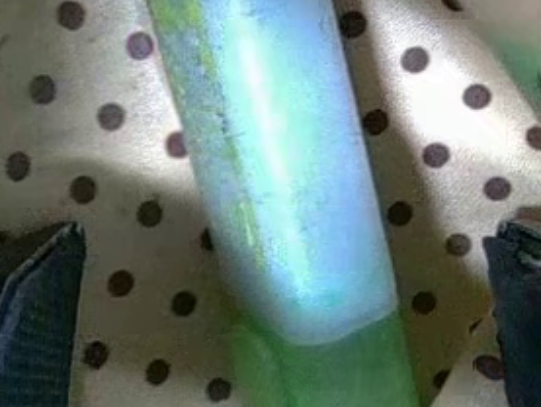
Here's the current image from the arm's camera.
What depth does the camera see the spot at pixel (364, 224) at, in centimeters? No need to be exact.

Around 10 centimeters.

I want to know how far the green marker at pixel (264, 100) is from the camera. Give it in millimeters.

It's about 85 millimeters away.

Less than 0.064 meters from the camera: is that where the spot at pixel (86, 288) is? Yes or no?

no

